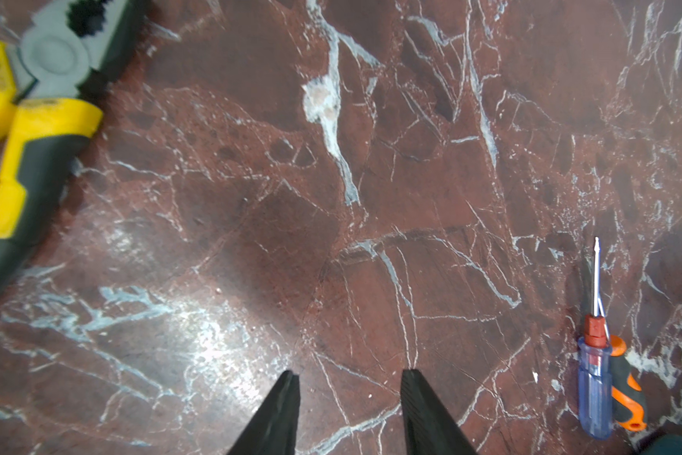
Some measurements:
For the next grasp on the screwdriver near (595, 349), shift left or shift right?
right
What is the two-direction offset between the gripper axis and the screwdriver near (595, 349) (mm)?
194 right / 81 down
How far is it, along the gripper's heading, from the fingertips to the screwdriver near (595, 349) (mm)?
82
